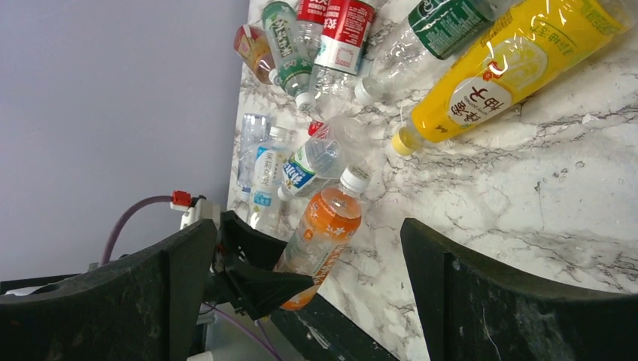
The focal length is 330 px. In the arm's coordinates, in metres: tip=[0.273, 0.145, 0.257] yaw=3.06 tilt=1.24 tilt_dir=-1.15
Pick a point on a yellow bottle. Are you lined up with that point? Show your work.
Yellow bottle: at (548, 33)
Where the gripper would land if lowered vertically: (529, 217)
Offset right in the picture: about 0.048 m
Offset up in the picture: about 0.130 m
Picture right, in the arm's axes = (cos(yaw), sin(yaw)) = (cos(3.06), sin(3.06)) = (-0.997, 0.082)
Picture up, in the arm's axes = (-sin(yaw), cos(yaw)) = (-0.082, -0.997)
Move = offset right * picture right + offset up * picture up = 0.048 * (-0.997, 0.082) + 0.130 * (-0.082, -0.997) = (-0.059, -0.126) m
New position = tip + move = (0.273, 0.145) + (-0.059, -0.126) = (0.214, 0.019) m
Length of the move = sqrt((-0.059)^2 + (-0.126)^2) = 0.139 m
Lined up (within 0.02 m)? 0.139 >= 0.02, so no
